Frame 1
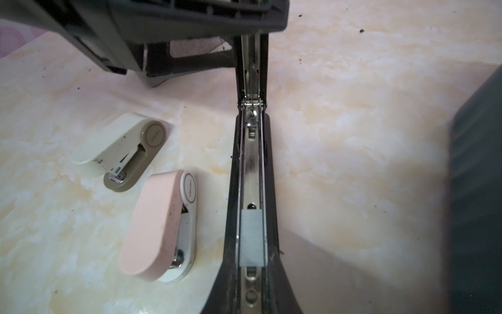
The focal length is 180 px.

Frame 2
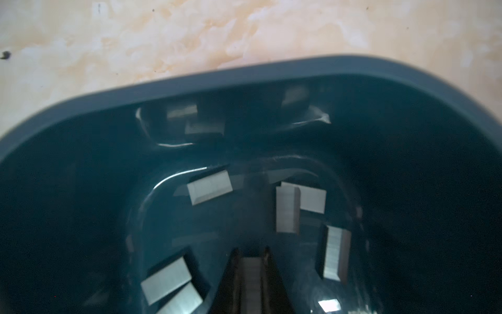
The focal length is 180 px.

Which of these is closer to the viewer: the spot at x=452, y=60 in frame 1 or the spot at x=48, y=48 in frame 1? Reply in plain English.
In the depth comparison of the spot at x=452, y=60 in frame 1 and the spot at x=48, y=48 in frame 1, the closer one is the spot at x=452, y=60 in frame 1.
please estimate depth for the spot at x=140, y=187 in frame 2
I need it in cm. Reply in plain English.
Seen from the camera, the spot at x=140, y=187 in frame 2 lies at a depth of 10.3 cm.
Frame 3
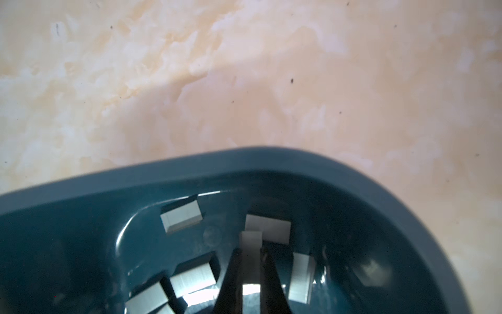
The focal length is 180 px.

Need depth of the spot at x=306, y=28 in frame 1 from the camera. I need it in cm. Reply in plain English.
The picture puts the spot at x=306, y=28 in frame 1 at a depth of 24.3 cm.
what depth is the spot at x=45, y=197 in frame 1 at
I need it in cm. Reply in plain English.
The spot at x=45, y=197 in frame 1 sits 16.0 cm from the camera.
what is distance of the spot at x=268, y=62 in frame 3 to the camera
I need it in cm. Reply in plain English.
The estimated depth of the spot at x=268, y=62 in frame 3 from the camera is 10.9 cm.
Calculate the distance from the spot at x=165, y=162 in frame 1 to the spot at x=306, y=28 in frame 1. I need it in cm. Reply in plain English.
The direct distance between the spot at x=165, y=162 in frame 1 and the spot at x=306, y=28 in frame 1 works out to 24.5 cm.
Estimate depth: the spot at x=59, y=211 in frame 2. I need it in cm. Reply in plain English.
The camera is separated from the spot at x=59, y=211 in frame 2 by 6.9 cm.
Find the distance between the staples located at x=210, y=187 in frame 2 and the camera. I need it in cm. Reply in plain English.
The picture puts the staples located at x=210, y=187 in frame 2 at a depth of 10.7 cm.
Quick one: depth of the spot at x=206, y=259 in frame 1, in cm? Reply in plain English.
The depth of the spot at x=206, y=259 in frame 1 is 11.9 cm.
